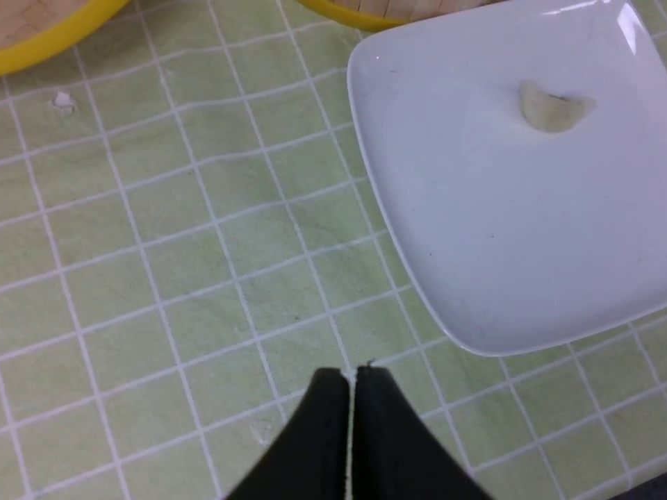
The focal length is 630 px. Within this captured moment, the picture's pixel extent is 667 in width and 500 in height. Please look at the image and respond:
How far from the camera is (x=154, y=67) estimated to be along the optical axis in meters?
0.426

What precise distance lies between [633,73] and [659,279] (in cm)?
15.6

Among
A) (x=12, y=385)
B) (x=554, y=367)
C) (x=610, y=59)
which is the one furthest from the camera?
(x=610, y=59)

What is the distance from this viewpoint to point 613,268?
16.89 inches

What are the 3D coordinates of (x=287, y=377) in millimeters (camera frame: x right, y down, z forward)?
(-28, 78, 382)

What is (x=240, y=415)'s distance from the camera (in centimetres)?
37.2

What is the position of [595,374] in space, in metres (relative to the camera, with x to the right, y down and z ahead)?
(0.172, 0.082, 0.410)

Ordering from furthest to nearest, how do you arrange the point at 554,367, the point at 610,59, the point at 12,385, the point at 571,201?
1. the point at 610,59
2. the point at 571,201
3. the point at 554,367
4. the point at 12,385

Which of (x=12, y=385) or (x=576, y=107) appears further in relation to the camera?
(x=576, y=107)

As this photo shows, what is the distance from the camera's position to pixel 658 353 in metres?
0.421

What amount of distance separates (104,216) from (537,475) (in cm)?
31.4

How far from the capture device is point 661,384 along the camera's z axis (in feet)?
1.362

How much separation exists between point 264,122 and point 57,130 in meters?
0.132

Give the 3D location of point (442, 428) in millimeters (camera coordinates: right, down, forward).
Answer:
(68, 111, 386)

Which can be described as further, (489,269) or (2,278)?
(489,269)

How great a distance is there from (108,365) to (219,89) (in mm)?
194

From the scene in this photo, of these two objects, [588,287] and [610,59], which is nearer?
[588,287]

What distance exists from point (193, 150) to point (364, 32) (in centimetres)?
15.3

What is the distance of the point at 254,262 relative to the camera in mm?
398

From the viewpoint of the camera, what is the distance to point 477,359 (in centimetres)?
40.1

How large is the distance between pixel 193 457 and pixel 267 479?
0.308 m

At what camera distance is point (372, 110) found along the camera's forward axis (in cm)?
42.7

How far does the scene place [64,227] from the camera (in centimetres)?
39.0
